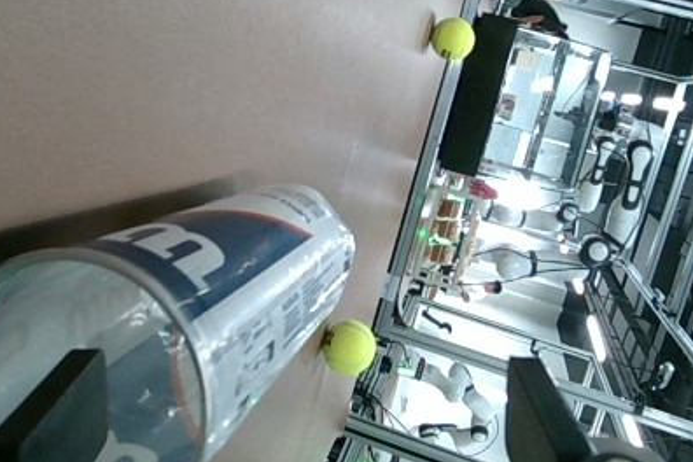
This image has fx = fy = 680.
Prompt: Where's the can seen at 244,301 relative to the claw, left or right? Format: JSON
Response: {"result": "left"}

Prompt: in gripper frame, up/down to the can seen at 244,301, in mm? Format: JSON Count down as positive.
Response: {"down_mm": -9}

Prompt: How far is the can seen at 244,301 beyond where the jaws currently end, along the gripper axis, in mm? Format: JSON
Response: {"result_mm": 42}

